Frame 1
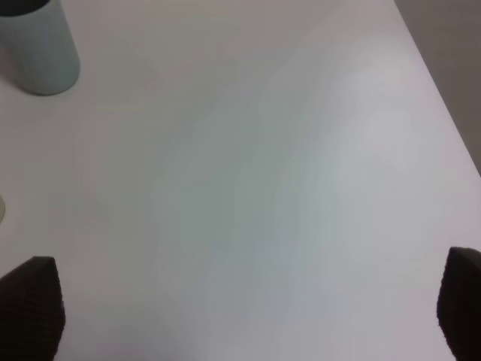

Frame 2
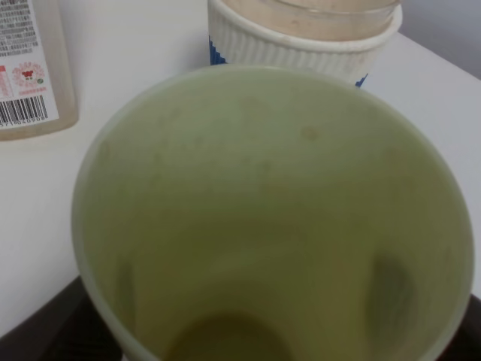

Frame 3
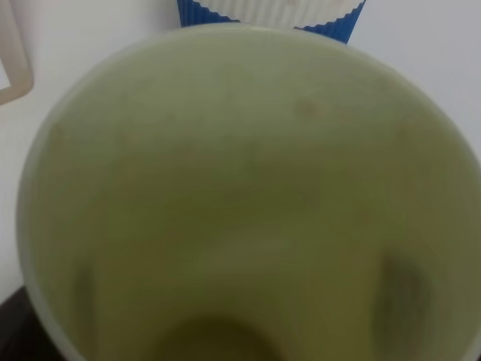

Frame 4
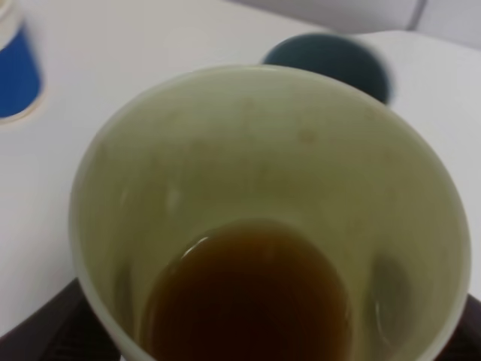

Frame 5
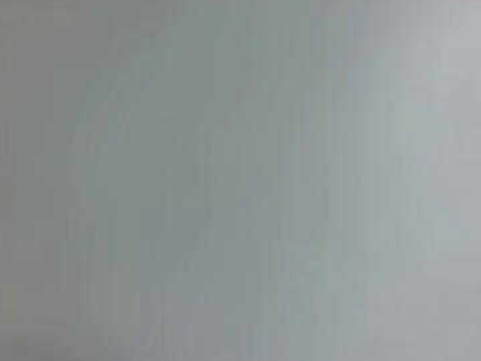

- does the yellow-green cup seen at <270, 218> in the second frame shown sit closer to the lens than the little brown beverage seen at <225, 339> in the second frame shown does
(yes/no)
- yes
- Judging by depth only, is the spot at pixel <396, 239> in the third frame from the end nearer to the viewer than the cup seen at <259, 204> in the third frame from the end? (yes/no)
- yes
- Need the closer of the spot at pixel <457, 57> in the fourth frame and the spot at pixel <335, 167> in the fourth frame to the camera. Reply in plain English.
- The spot at pixel <335, 167> in the fourth frame, by the look of it.
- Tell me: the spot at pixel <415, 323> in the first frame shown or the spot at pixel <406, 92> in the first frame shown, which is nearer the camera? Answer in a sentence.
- The spot at pixel <415, 323> in the first frame shown is closer.
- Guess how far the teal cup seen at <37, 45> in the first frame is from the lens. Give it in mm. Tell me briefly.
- Looks like 414 mm.
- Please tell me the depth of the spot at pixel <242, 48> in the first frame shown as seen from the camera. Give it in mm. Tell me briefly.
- Roughly 518 mm from the viewpoint.
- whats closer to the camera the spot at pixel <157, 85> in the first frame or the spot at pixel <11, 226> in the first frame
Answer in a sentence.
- The spot at pixel <11, 226> in the first frame is in front.
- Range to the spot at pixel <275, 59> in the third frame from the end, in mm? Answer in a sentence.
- It's 117 mm away.
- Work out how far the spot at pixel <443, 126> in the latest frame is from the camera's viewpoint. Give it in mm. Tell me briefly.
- About 392 mm from the camera.
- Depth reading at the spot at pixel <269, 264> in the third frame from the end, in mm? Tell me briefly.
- Estimated at 160 mm.
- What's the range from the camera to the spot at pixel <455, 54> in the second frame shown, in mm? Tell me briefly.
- 373 mm.
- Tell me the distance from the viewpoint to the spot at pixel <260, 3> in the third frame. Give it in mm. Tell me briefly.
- Roughly 177 mm.
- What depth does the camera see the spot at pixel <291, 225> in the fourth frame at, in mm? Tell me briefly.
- 152 mm, roughly.
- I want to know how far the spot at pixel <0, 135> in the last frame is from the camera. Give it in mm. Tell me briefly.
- About 372 mm.
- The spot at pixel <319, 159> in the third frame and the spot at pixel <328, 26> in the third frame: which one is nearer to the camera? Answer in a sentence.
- The nearer one is the spot at pixel <319, 159> in the third frame.
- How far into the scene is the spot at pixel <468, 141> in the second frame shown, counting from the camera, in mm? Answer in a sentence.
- It's roughly 282 mm from the lens.
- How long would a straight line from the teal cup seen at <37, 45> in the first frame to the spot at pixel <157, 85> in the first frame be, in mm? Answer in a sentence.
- They're about 115 mm apart.
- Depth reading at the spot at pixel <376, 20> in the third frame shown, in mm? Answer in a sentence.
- It's about 292 mm away.
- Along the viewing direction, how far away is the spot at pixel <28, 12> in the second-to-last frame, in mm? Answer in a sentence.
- That's 426 mm.
